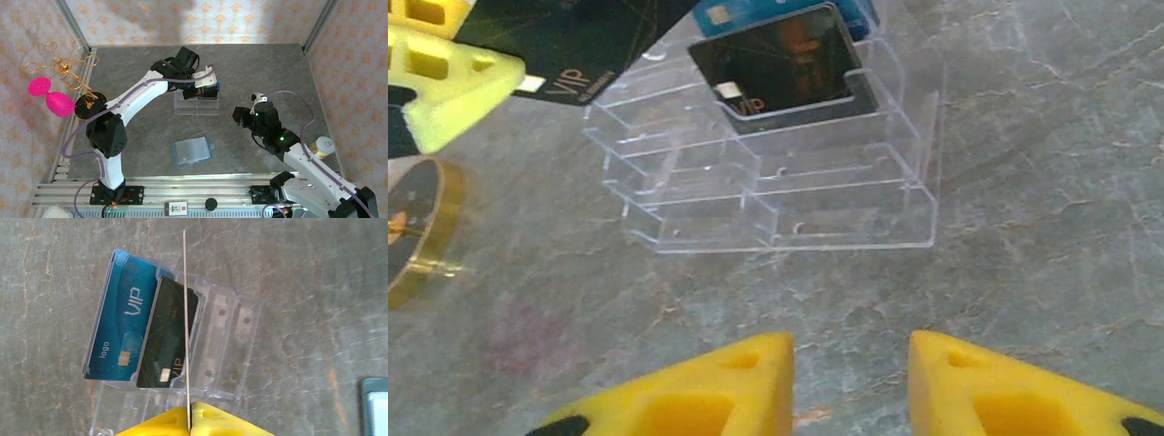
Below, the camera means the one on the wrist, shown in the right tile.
Relative to the gripper, the black card at (788, 75) is on the left.
In the wrist camera image, the vertical offset of the dark credit card at (580, 17) from the gripper's pointing line is 3 cm up.
The forward offset of the black card at (788, 75) from the gripper's fingertips along the approach axis is 18 cm.
Relative to the gripper, the dark credit card at (580, 17) is on the left.
To be level with the dark credit card at (580, 17), the gripper must still advance 11 cm.
